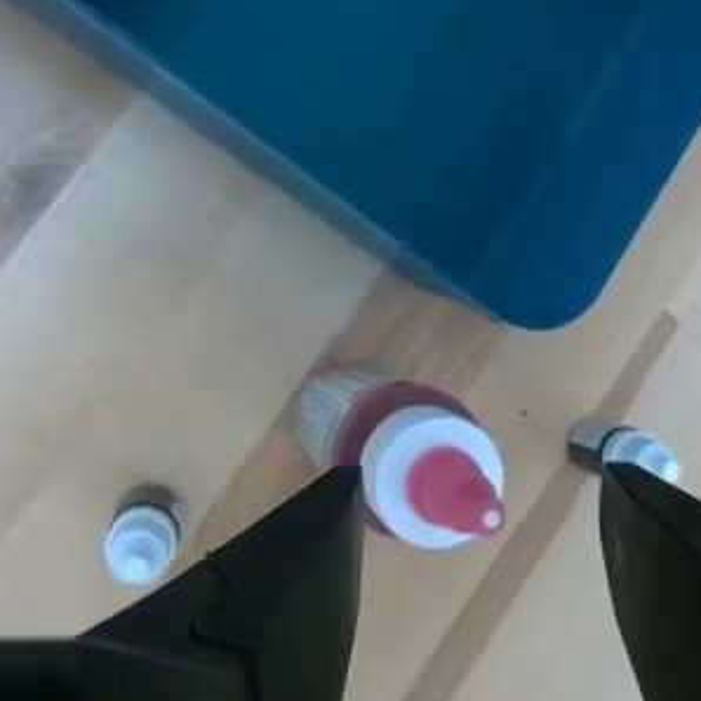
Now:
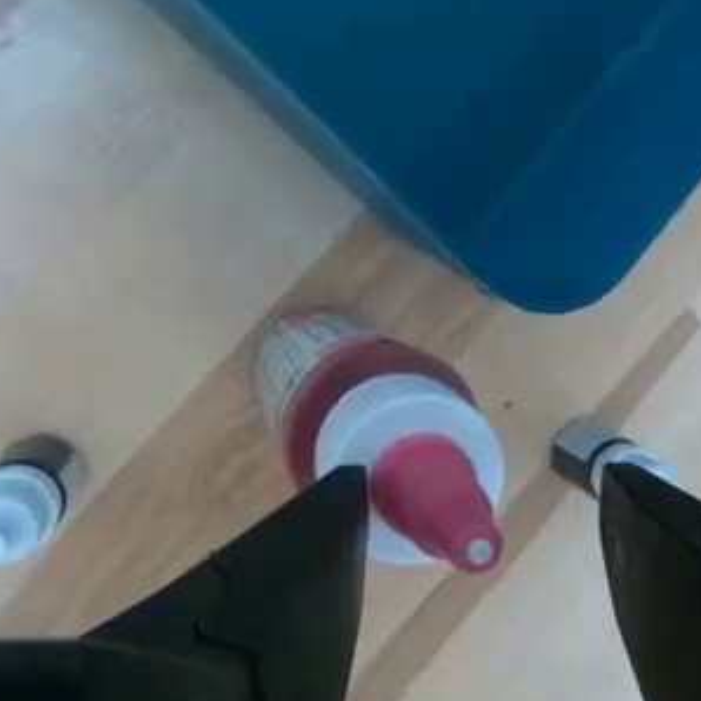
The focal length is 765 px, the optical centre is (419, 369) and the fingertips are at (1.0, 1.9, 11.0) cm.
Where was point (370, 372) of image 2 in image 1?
[391, 410]
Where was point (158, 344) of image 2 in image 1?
[223, 403]
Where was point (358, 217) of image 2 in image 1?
[381, 275]
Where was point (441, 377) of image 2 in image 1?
[448, 406]
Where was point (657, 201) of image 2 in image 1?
[621, 223]
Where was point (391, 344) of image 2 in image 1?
[404, 385]
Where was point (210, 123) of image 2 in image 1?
[256, 217]
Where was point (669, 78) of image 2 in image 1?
[615, 127]
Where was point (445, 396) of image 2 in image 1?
[455, 420]
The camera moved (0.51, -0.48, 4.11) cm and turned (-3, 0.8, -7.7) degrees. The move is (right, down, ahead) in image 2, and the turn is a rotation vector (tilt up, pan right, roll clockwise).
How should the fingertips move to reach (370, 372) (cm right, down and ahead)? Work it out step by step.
Match in image 1: (391, 410)
Lens distortion: small
Without the rotation = (391, 410) rotated by (3, -0.8, 7.7) degrees = (378, 365)
Parallax in x = 378 - 370 = 8 px, too small to triangulate
Depth by eye ≈ 12.5 cm
Right of the camera = (x - centre x) · depth / focal length = (370 - 419) · 12.5 / 765 = -0.8 cm
Down from the camera = (y - centre y) · depth / focal length = (372 - 369) · 12.5 / 765 = 0.0 cm
From the fingertips = (right, down, depth) - fingertips = (-0.8, 0.0, 12.5) - (1.0, 1.9, 11.0) = (-1.8, -1.9, 1.5) cm
Would closing now pinch that exact spot? no
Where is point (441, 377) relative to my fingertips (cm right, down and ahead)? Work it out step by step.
Match in image 1: (448, 406)
Lens distortion: small
Without the rotation = (448, 406) rotated by (3, -0.8, 7.7) degrees = (435, 369)
Parallax in y = 369 - 377 = -8 px, too small to triangulate
Depth by eye ≈ 12.8 cm
Right of the camera = (x - centre x) · depth / focal length = (441 - 419) · 12.8 / 765 = 0.4 cm
Down from the camera = (y - centre y) · depth / focal length = (377 - 369) · 12.8 / 765 = 0.1 cm
From the fingertips = (right, down, depth) - fingertips = (0.4, 0.1, 12.8) - (1.0, 1.9, 11.0) = (-0.6, -1.8, 1.8) cm
Would closing now pinch that exact spot? no
